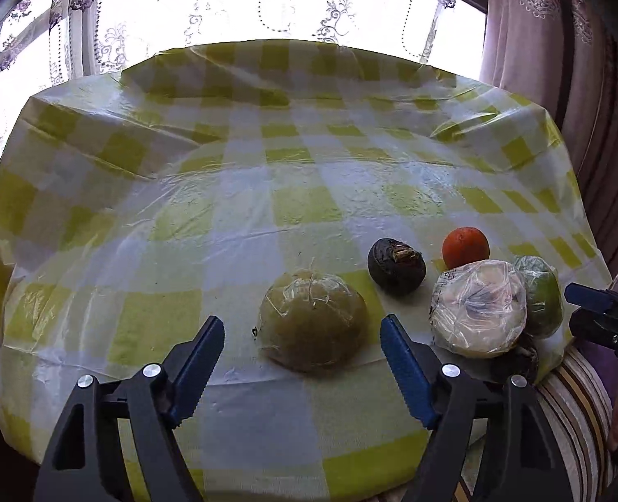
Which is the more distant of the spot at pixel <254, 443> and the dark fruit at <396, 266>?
the dark fruit at <396, 266>
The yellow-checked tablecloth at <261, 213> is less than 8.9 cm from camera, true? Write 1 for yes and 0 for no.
0
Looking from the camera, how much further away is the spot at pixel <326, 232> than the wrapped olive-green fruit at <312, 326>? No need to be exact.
9 cm
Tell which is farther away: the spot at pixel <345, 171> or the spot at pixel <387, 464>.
the spot at pixel <345, 171>
